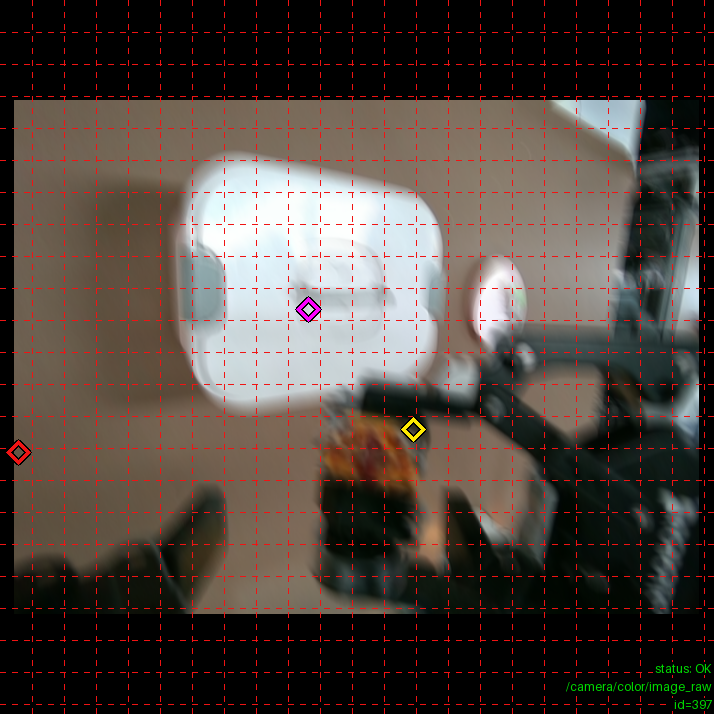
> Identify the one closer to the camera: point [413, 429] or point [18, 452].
point [413, 429]
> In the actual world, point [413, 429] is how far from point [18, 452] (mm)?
469
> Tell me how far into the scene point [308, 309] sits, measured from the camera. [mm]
445
